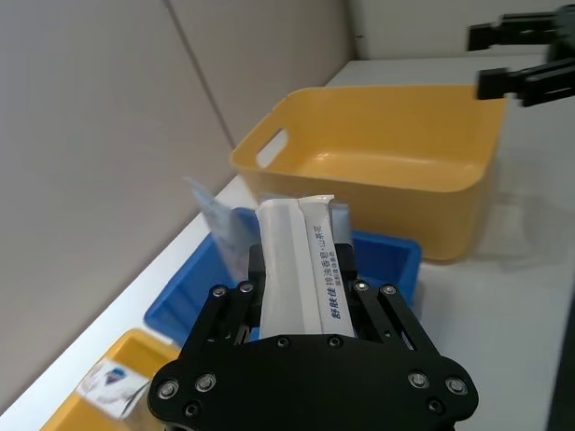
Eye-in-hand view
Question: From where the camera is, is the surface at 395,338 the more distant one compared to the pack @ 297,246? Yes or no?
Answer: no

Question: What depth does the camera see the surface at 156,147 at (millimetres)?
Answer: 486 millimetres

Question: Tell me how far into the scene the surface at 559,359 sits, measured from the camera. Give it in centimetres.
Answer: 31.5 centimetres

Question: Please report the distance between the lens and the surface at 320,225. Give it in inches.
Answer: 6.2 inches

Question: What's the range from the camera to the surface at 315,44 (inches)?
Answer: 29.0 inches

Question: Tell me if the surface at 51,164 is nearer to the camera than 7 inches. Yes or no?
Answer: no

